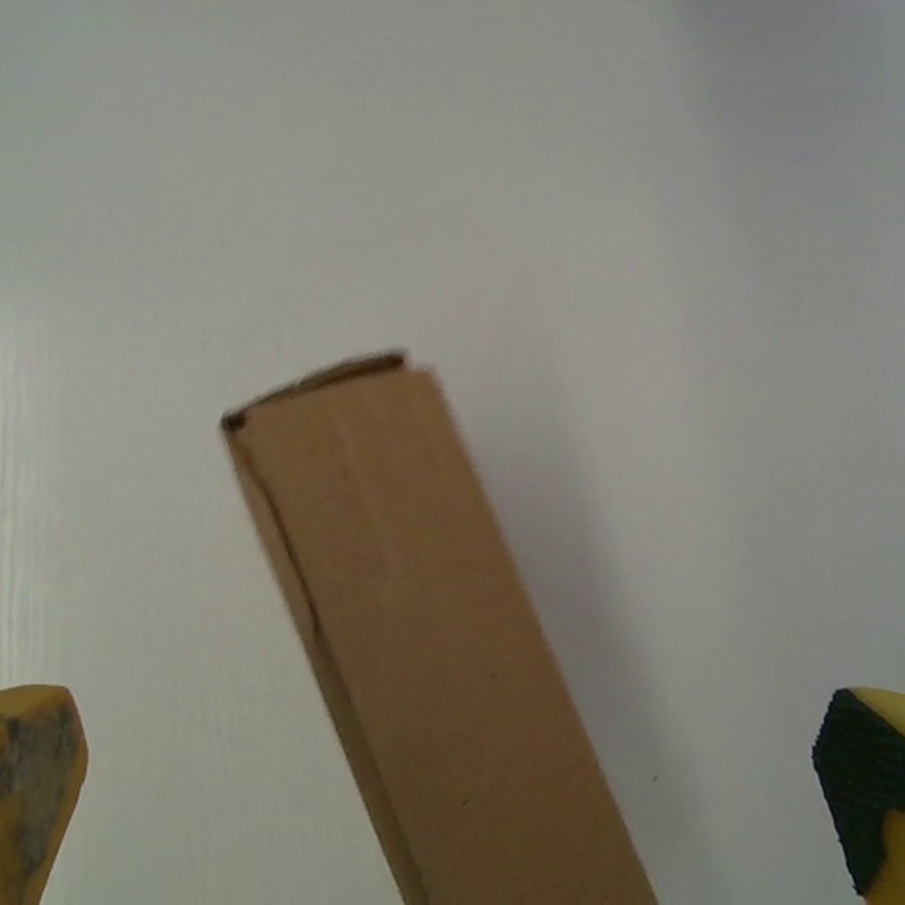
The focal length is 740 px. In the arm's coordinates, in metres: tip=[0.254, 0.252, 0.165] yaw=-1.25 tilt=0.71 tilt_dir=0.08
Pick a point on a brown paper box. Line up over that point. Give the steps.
Brown paper box: at (427, 623)
Where the gripper would land: (405, 699)
Gap right in the image ≈ 0.005 m
Gap up in the image ≈ 0.014 m
Image right, in the arm's axes = (cos(yaw), sin(yaw)) = (cos(-1.25), sin(-1.25)) = (0.315, -0.949)
Image up, in the arm's axes = (-sin(yaw), cos(yaw)) = (0.949, 0.315)
Move = gap right × image right + gap up × image up = 0.005 × (0.315, -0.949) + 0.014 × (0.949, 0.315) = (0.015, 0.000) m
New position = tip + move = (0.254, 0.252) + (0.015, 0.000) = (0.269, 0.252) m
Length of the move = √(0.015² + 0.000²) = 0.015 m
Lined up to begin with (within 0.02 m)? 0.015 < 0.02, so yes
